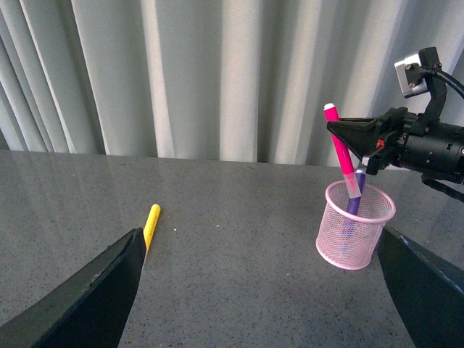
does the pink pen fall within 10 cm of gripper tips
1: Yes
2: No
2: No

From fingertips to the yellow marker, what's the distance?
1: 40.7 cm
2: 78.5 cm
1: 40.7 cm

